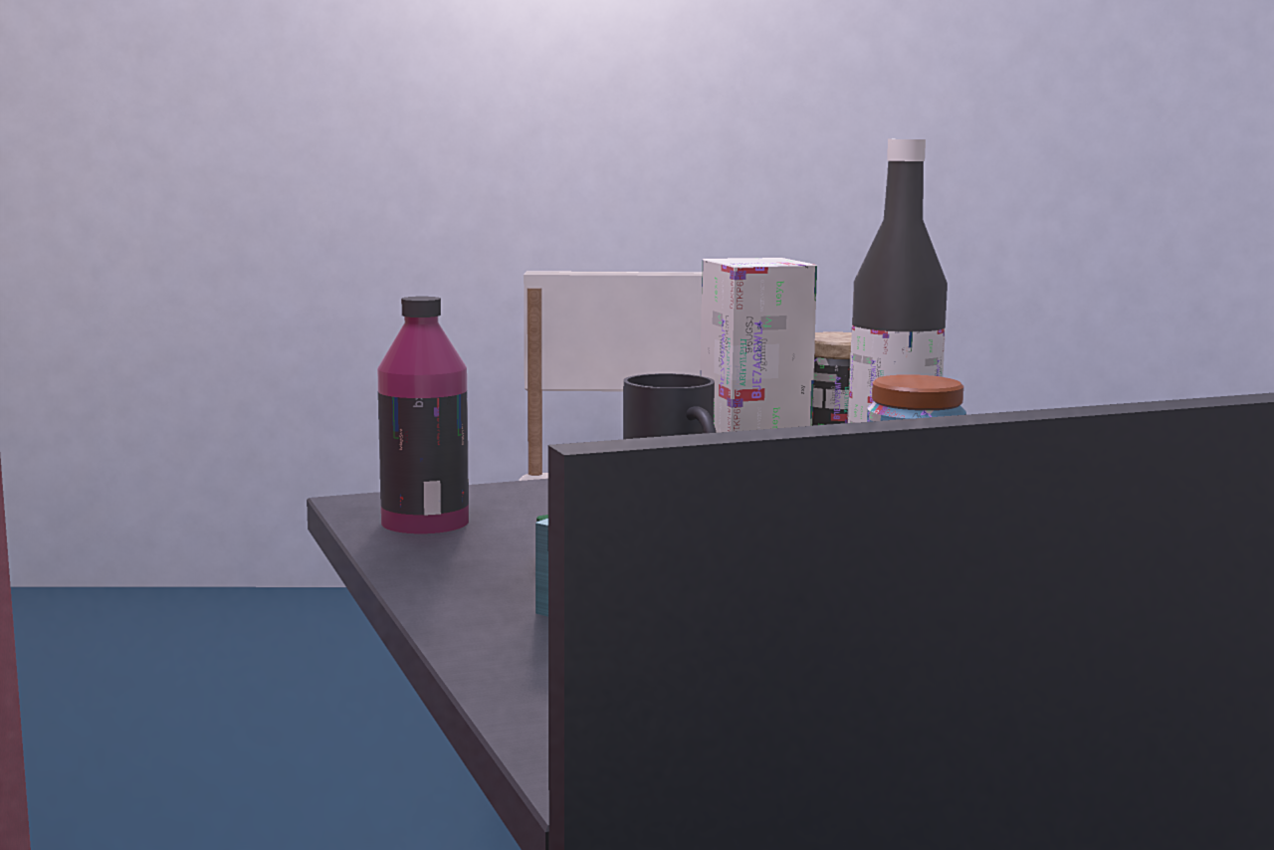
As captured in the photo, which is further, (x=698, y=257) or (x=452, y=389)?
(x=698, y=257)

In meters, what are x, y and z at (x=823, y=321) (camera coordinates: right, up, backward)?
(0.449, 0.248, -3.520)

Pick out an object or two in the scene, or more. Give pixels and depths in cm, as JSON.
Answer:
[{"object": "box", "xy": [758, 341], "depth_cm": 121.7}]

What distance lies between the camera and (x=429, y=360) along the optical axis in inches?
43.50

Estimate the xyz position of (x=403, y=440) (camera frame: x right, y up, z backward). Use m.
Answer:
(-0.177, -0.012, -1.111)

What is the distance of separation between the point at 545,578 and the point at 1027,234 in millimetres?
2802

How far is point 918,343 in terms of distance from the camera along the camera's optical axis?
117.1 cm

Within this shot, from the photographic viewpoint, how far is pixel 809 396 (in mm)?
1241

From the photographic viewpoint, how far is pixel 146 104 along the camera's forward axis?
3.379 metres

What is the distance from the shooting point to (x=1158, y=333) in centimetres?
354.8

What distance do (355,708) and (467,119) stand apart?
138.6cm

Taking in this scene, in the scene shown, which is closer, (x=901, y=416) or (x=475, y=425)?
(x=901, y=416)

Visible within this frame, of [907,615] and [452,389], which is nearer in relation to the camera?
[907,615]

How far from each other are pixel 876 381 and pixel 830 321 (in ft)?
8.339

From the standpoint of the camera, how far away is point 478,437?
11.657ft

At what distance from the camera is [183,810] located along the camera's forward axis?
2421 millimetres

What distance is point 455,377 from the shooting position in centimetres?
111.5

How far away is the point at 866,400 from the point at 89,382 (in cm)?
275.5
